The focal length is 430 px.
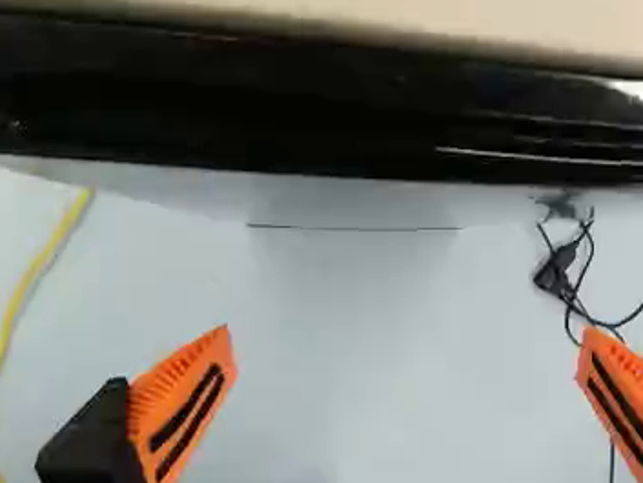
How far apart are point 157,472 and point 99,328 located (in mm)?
843

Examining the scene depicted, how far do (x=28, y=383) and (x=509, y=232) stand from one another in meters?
0.999

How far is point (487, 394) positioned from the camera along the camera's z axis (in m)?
0.953

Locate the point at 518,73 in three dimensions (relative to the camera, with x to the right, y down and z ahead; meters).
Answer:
(0.070, -0.060, 0.146)

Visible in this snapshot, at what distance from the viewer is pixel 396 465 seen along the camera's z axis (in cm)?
94.0

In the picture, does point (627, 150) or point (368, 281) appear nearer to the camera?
point (627, 150)

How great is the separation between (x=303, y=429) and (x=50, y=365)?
1.576ft

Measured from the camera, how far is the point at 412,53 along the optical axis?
14.5 centimetres

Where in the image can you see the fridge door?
(352,117)

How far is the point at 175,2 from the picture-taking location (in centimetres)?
14.5

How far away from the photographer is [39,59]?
147 millimetres

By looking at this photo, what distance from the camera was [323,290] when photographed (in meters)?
0.922

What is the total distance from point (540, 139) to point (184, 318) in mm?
844

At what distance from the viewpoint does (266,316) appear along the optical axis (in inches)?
35.93

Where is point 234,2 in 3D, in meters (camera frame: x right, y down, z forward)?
(-0.027, -0.075, 0.145)

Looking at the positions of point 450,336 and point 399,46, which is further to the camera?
point 450,336

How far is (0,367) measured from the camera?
0.888 m

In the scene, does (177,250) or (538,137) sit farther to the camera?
(177,250)
